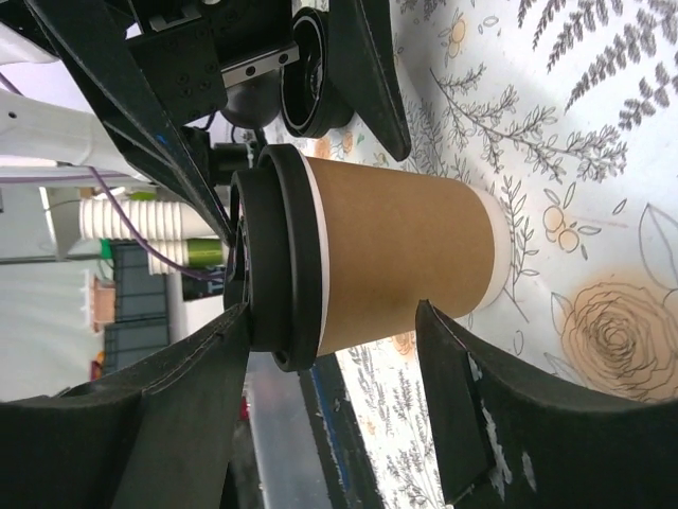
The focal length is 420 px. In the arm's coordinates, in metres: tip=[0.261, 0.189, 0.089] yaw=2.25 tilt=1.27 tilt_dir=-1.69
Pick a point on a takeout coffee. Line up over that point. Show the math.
Takeout coffee: at (352, 243)
Going straight down, the gripper lands at: (335, 312)
Error right in the picture ~ 0.009 m
Error up in the picture ~ 0.025 m
Picture right, in the arm's axes = (cos(yaw), sin(yaw)) = (cos(2.25), sin(2.25)) = (-0.628, 0.778)
Picture up, in the arm's axes = (-sin(yaw), cos(yaw)) = (-0.778, -0.628)
Move = error right * picture right + error up * picture up = 0.009 * (-0.628, 0.778) + 0.025 * (-0.778, -0.628) = (-0.025, -0.009) m
Target = tip + move = (0.261, 0.189) + (-0.025, -0.009) = (0.236, 0.180) m
Distance to move = sqrt((-0.025)**2 + (-0.009)**2) = 0.027 m
Lined up to begin with (within 0.02 m)? 0.027 >= 0.02, so no
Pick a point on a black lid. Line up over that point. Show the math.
Black lid: at (279, 241)
Going straight down, the gripper lands at: (335, 312)
Error right in the picture ~ 0.005 m (measured in the arm's xy plane; from this camera angle, the point appears left of the landing spot)
Error up in the picture ~ 0.027 m
Picture right, in the arm's axes = (cos(yaw), sin(yaw)) = (cos(2.25), sin(2.25)) = (-0.628, 0.778)
Picture up, in the arm's axes = (-sin(yaw), cos(yaw)) = (-0.778, -0.628)
Move = error right * picture right + error up * picture up = 0.005 * (-0.628, 0.778) + 0.027 * (-0.778, -0.628) = (-0.024, -0.013) m
Target = tip + move = (0.261, 0.189) + (-0.024, -0.013) = (0.237, 0.176) m
Distance to move = sqrt((-0.024)**2 + (-0.013)**2) = 0.027 m
Lined up to begin with (within 0.02 m)? 0.027 >= 0.02, so no
